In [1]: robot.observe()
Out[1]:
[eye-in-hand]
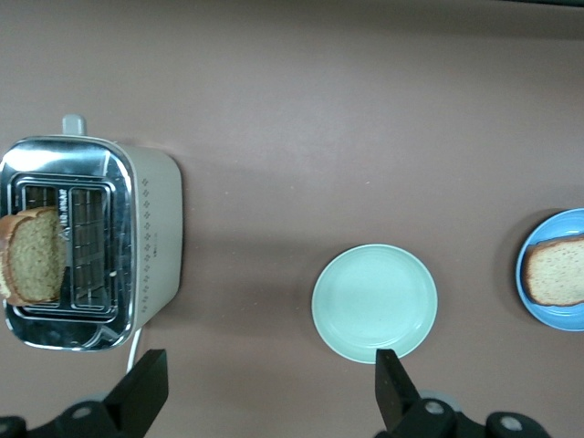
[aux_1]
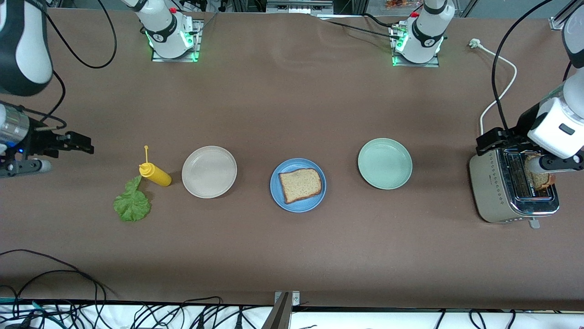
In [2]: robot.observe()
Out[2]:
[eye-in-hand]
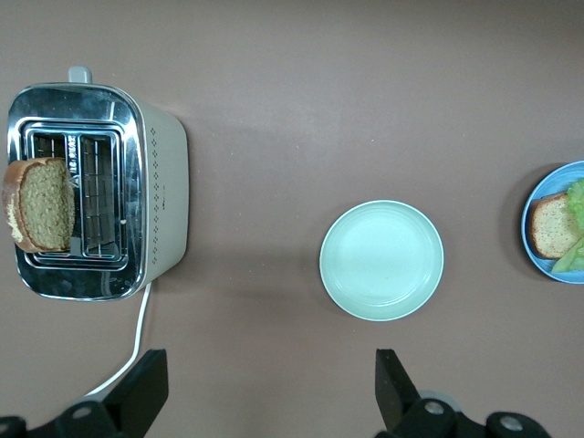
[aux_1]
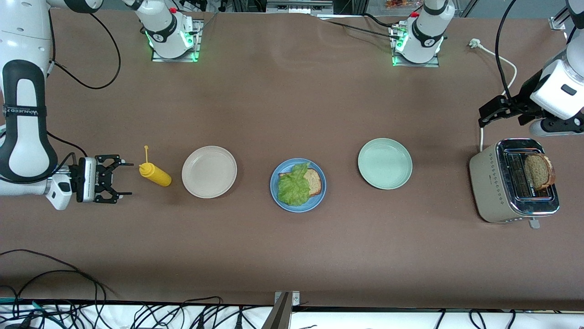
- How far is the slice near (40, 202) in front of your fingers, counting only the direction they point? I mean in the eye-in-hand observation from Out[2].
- 8.6 in
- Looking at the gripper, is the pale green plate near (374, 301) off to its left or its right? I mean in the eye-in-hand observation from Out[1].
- Right
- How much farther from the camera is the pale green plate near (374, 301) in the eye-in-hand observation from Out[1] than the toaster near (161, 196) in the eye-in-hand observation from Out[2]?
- 5.3 in
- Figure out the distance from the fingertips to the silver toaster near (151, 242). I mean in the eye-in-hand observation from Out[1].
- 12.8 in
